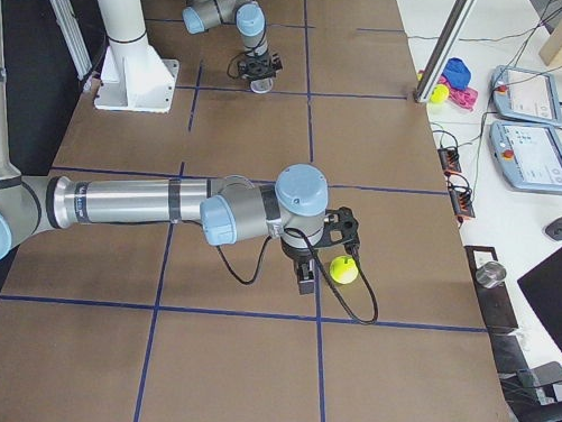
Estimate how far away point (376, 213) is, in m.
1.177
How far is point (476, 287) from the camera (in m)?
1.055
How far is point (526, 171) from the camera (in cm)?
135.6
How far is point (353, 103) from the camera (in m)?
1.440
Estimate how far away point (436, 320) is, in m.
1.005
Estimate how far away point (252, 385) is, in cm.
92.0
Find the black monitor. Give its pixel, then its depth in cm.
(561, 287), 88.2 cm
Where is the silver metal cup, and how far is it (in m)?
(489, 274), 1.078 m
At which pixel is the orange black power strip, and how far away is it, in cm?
(461, 198), 128.7 cm
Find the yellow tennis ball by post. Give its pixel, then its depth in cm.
(440, 92), 154.6 cm
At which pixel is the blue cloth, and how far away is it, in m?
(457, 73), 1.661 m
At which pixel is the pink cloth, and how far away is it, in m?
(467, 98), 1.571 m
